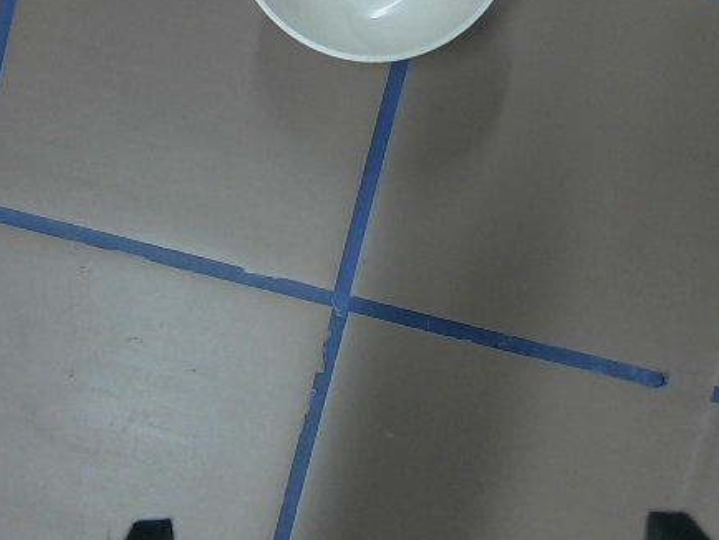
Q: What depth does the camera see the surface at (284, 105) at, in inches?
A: 18.3 in
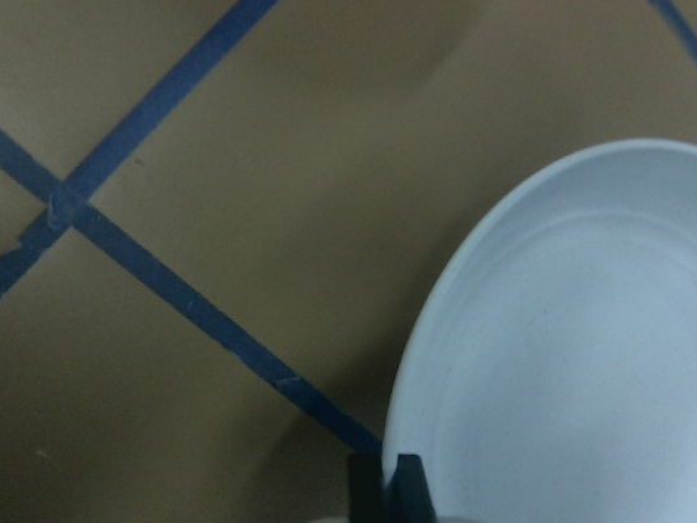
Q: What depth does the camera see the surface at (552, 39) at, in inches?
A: 10.3 in
